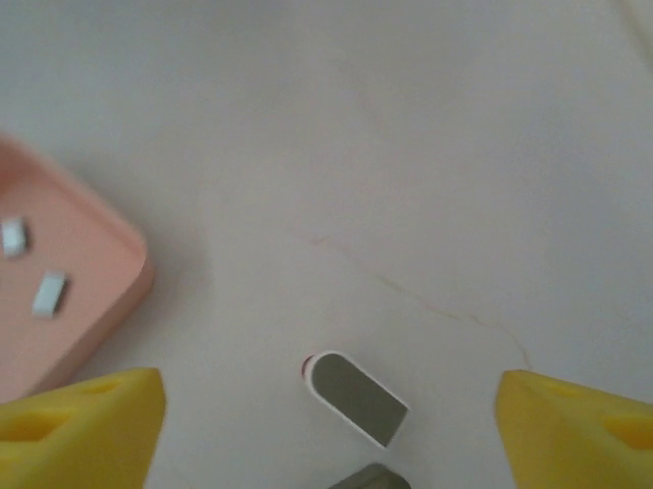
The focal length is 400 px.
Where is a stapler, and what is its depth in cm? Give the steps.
Pixel: (357, 395)
Edge pixels: (338, 414), (370, 374)
Size in pixels = sqrt((370 - 338)^2 + (414 - 374)^2) = 51 px
Actual size: about 2.6 cm
Depth = focal length * actual size / size in pixels = 400 * 2.6 / 51 = 20.4 cm
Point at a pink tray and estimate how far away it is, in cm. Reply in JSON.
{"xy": [93, 295], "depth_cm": 24.0}
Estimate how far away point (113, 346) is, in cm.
23.5
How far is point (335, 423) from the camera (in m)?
0.238
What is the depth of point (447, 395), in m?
0.251
